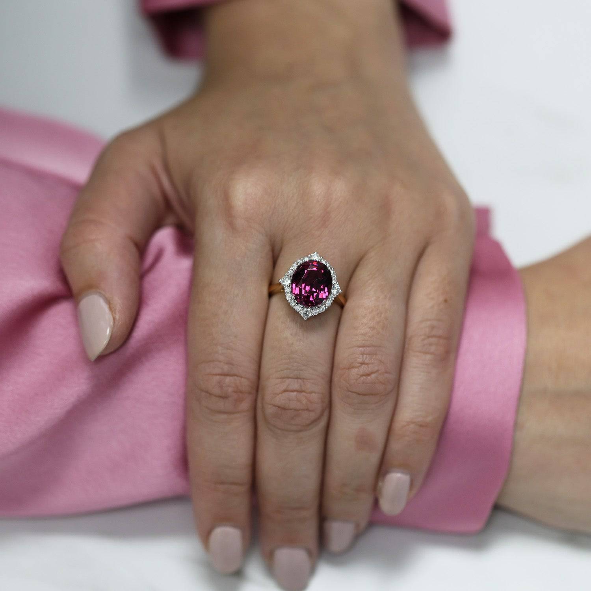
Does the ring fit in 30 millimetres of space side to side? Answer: yes
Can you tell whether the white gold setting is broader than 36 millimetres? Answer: no
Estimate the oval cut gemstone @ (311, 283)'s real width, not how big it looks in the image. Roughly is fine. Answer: 11 millimetres
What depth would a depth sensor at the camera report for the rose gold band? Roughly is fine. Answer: 260 millimetres
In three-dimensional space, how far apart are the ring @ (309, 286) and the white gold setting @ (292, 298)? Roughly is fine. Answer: 6 millimetres
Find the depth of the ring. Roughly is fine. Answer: 253 millimetres
